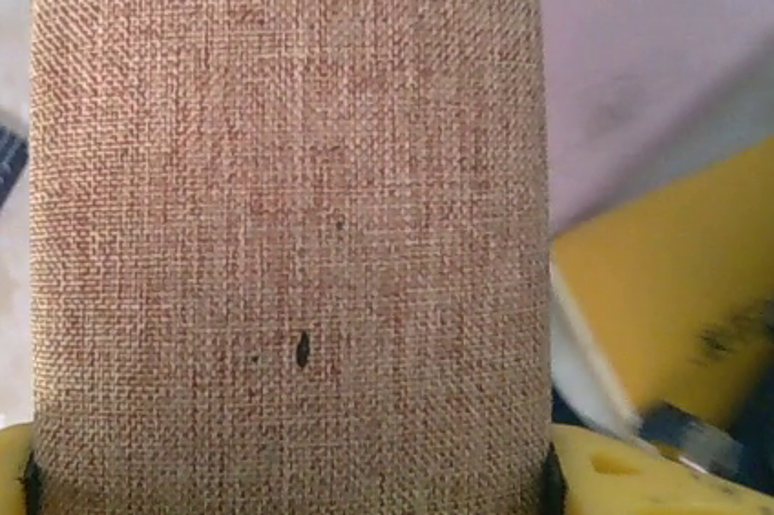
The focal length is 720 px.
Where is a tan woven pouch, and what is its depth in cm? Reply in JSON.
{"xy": [292, 212], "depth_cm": 7.2}
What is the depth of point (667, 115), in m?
0.225
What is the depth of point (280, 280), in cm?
7.1
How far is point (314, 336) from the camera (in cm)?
7.1
